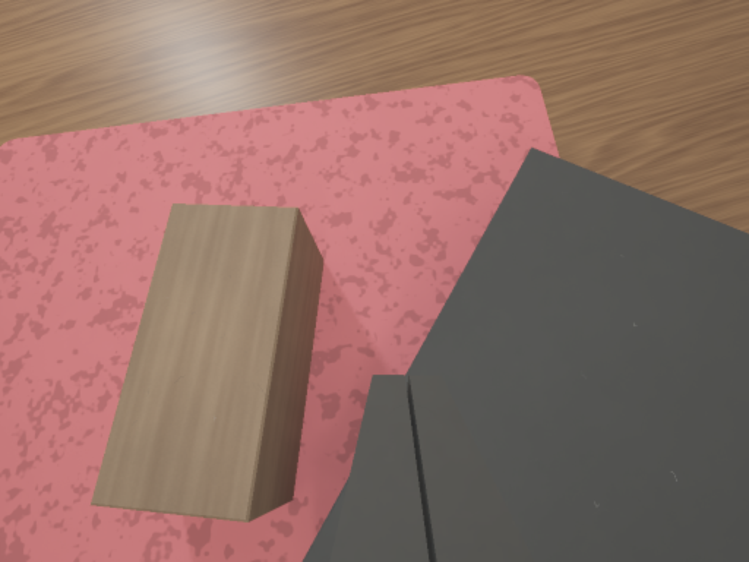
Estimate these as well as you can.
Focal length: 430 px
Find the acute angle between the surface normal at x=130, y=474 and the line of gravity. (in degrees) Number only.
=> 0
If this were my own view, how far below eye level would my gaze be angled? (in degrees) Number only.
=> 69
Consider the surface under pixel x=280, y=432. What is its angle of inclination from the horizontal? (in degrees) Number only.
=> 90
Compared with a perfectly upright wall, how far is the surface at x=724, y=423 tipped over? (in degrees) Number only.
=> 90
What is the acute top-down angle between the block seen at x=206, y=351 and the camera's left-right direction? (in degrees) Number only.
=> 85
